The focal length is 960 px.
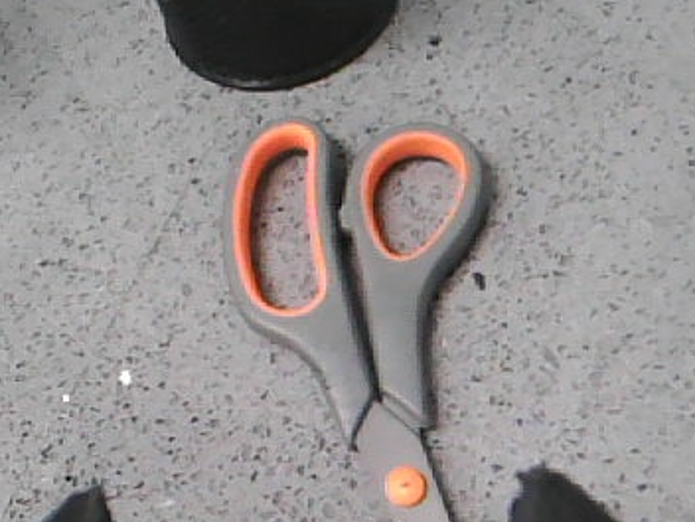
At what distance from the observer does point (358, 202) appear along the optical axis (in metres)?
0.28

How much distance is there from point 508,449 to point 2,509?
135 mm

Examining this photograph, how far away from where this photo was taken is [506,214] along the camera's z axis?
11.00 inches

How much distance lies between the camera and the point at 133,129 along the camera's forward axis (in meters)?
0.32

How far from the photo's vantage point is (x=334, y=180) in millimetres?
287

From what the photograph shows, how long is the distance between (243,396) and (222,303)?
0.101 feet

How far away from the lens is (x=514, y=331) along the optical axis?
0.26 metres

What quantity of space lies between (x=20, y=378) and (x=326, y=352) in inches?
3.63

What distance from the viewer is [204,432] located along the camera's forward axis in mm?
259

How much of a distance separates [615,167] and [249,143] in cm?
10.7

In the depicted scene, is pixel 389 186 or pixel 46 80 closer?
pixel 389 186

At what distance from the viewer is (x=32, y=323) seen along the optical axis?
286 millimetres

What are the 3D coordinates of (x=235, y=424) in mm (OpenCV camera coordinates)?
(-30, 44, 258)

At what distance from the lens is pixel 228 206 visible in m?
0.28

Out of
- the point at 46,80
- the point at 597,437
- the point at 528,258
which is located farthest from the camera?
the point at 46,80

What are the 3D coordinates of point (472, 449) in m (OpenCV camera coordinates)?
(0.032, 0.048, 0.245)

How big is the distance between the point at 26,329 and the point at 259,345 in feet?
0.24

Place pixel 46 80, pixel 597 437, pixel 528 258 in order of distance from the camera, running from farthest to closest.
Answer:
pixel 46 80 > pixel 528 258 > pixel 597 437

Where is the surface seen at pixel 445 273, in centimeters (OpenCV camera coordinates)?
(2.7, 0.4, 26.6)

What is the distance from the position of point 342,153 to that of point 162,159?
0.193ft

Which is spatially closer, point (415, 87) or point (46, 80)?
point (415, 87)

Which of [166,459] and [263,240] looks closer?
[166,459]

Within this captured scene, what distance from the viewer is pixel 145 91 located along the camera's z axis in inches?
12.89
